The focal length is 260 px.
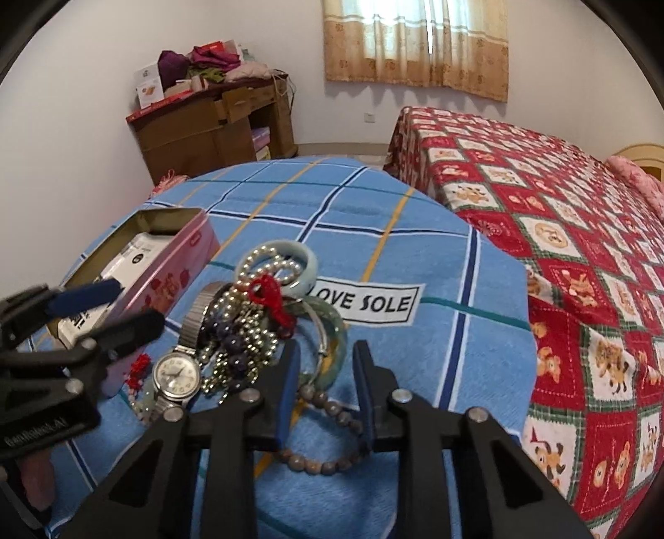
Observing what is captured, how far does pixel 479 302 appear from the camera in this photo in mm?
149

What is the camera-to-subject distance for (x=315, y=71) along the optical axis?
1.631 m

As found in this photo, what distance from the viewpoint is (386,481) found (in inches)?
3.51

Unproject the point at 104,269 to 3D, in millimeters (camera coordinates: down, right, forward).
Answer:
(-5, -301, 239)

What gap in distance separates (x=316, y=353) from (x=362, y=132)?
223.3 centimetres

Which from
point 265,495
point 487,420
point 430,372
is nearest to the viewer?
point 487,420

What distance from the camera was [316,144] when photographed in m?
2.117

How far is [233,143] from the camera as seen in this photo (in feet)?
3.735

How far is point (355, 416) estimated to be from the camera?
4.89 inches

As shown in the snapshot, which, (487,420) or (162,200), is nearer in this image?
(487,420)

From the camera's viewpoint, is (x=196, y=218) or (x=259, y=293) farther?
(x=196, y=218)

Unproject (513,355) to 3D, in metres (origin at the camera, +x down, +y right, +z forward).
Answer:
(0.050, 0.111, 0.120)

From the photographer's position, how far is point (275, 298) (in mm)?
163

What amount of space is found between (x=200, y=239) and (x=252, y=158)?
4.363 ft

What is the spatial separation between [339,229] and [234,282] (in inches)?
4.42

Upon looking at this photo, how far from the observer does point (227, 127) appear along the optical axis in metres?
1.051

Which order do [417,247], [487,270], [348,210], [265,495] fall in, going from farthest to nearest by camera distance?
[348,210] → [417,247] → [487,270] → [265,495]

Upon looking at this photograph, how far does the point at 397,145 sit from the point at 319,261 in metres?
1.327

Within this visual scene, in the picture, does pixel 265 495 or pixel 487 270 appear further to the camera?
pixel 487 270

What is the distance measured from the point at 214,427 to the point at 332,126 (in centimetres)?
233.0

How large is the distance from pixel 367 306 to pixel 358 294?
0.045 ft

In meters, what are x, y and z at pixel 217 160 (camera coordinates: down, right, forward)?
(-0.554, -0.567, 1.107)

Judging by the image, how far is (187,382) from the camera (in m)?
0.135
